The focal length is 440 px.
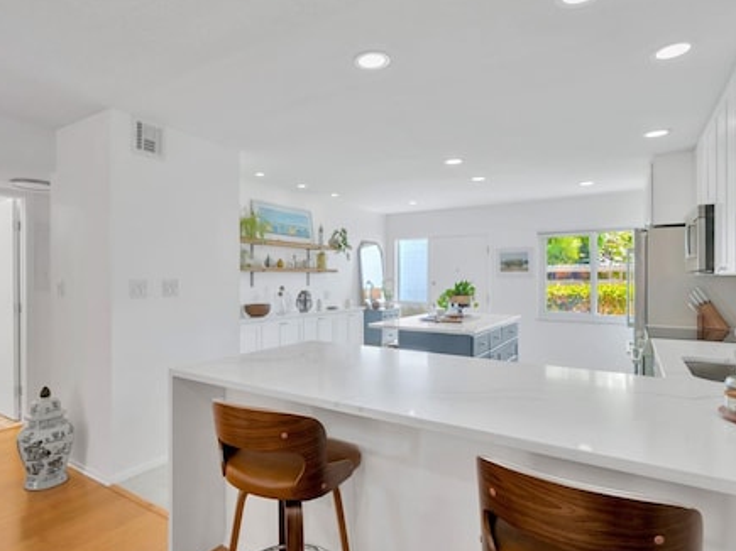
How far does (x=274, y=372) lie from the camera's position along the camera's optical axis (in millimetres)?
1731

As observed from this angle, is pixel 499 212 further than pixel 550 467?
Yes

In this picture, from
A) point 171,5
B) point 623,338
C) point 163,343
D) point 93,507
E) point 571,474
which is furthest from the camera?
point 623,338

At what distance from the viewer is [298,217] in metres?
5.78

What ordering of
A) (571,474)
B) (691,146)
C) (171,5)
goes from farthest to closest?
1. (691,146)
2. (171,5)
3. (571,474)

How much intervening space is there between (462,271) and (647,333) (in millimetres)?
3414

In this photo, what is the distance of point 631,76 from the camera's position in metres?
2.47

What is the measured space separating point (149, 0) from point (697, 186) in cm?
393

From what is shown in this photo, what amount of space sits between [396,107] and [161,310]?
2.10 m

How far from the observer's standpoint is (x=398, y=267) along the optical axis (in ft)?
25.4

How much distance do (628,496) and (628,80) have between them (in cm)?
241

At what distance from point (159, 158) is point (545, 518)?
3064 millimetres

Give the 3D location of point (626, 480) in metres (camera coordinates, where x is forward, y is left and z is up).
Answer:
(1.23, -0.69, -0.55)

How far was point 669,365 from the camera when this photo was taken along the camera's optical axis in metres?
2.42

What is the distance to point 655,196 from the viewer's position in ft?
13.4

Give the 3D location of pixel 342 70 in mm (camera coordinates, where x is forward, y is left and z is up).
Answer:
(2261, 143, 1056)

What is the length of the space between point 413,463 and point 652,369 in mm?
2351

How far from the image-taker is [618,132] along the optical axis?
11.3 ft

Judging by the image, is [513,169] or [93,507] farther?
[513,169]

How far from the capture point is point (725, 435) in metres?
1.15

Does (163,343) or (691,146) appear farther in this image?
(691,146)

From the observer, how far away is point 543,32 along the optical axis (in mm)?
1984

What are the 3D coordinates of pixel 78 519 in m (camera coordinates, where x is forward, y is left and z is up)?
(2.25, 1.59, -1.34)
